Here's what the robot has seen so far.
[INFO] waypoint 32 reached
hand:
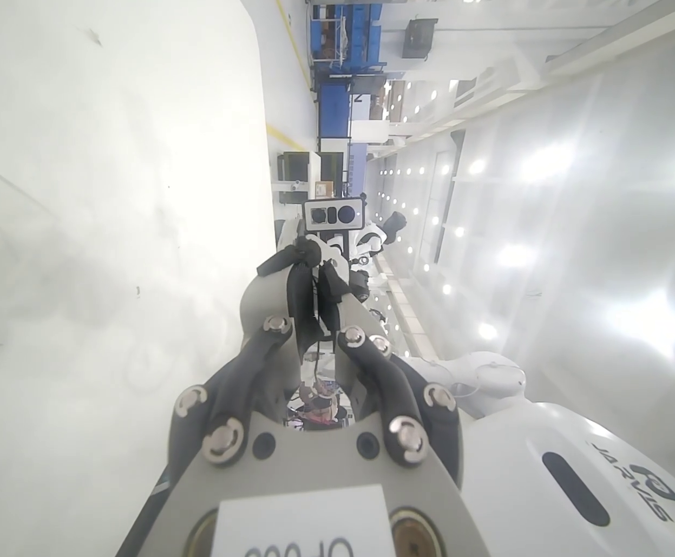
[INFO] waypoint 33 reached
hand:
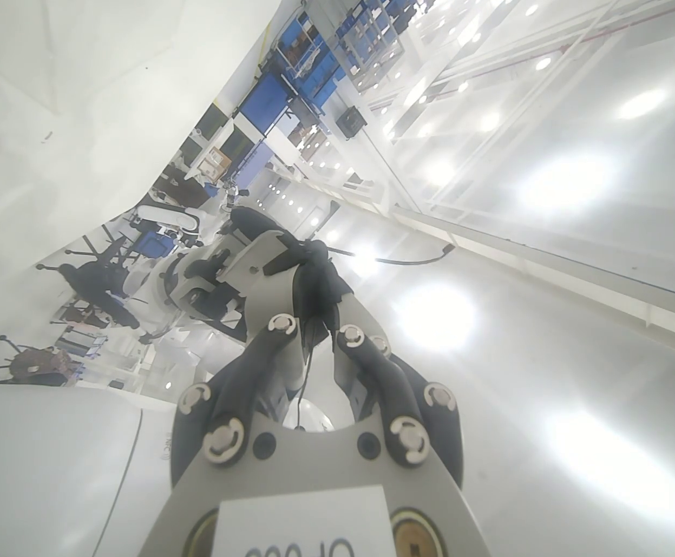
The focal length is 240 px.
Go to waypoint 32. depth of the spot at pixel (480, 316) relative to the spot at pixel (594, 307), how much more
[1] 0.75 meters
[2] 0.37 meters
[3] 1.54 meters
[3] 1.54 meters
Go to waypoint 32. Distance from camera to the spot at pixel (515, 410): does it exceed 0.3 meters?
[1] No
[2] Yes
[2] Yes
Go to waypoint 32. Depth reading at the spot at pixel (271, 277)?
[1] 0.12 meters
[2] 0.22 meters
[1] 0.12 meters
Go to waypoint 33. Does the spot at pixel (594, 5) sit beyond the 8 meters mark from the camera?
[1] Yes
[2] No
[2] No
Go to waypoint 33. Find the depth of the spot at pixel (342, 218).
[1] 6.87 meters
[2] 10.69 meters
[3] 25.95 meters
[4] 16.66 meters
[1] 6.87 meters
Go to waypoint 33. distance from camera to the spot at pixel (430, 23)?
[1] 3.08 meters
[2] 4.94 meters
[2] 4.94 meters
